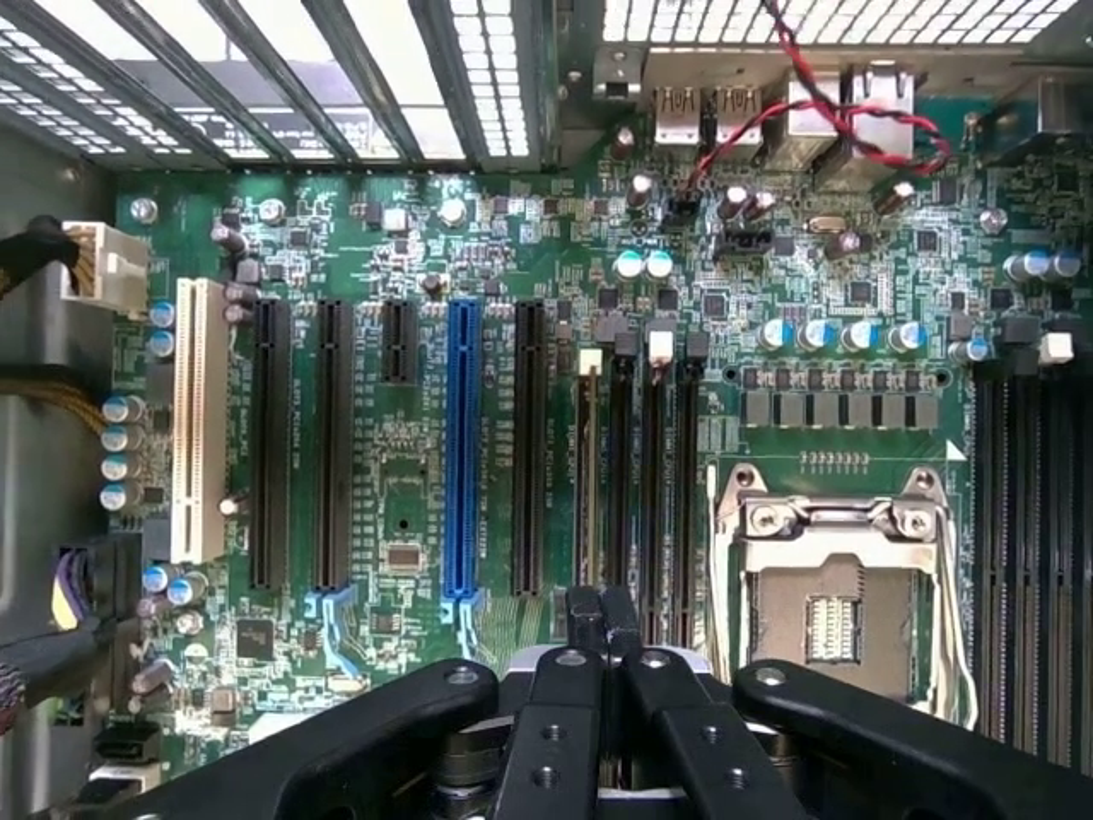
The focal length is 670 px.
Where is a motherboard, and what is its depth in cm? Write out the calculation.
Pixel: (487, 393)
Edges: (104, 467), (971, 408)
Apparent span = √((971 − 104)² + (467 − 408)²) = 869 px
True span ≈ 27.0 cm
Distance = focal length × true span / apparent span = 670 × 27.0 / 869 = 20.8 cm
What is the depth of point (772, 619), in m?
0.206
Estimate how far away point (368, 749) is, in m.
0.087
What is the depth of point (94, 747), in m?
0.207
